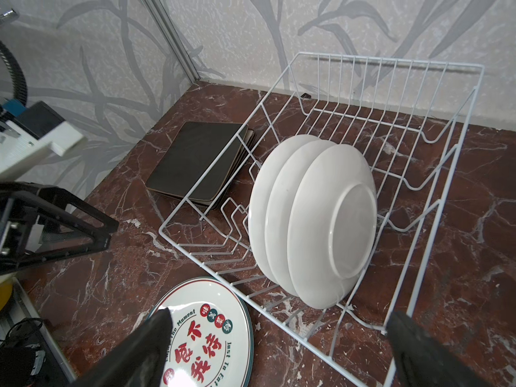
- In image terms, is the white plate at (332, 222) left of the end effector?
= No
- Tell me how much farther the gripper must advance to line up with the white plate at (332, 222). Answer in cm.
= 13.5
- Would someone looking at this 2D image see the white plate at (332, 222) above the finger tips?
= Yes
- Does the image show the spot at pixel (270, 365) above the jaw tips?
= No
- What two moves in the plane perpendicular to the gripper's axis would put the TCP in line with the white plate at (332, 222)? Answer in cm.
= 6.3 to the right; 4.3 down
